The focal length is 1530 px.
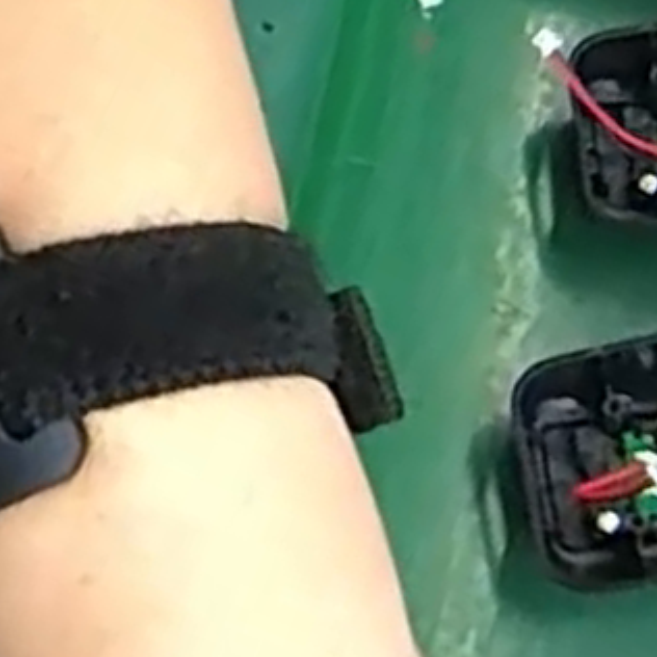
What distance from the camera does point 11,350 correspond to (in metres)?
0.183

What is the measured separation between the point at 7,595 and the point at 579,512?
0.422ft

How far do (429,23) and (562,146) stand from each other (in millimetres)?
39

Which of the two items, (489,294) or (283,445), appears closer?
(283,445)

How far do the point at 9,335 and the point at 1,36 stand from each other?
1.44 inches

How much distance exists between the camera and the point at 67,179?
188 mm

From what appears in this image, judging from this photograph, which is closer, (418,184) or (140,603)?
(140,603)

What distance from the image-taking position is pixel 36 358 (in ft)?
0.600

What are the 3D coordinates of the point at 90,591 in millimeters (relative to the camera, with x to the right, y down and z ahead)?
(-27, 30, 185)

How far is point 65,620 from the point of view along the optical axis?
186mm

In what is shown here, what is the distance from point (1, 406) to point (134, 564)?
0.079ft

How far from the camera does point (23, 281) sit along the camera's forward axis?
0.184m

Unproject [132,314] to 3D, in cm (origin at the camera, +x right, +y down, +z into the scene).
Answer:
(-2.3, -0.2, 18.6)

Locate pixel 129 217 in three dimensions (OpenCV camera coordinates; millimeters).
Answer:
(-24, -14, 189)

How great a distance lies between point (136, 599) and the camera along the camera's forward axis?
184 millimetres

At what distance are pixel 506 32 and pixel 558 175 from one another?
0.034m

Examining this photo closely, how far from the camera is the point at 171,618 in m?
0.183

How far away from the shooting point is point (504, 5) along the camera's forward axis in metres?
0.330

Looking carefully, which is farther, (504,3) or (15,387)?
(504,3)

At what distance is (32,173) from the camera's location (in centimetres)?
18.7

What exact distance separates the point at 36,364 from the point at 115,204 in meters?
0.021
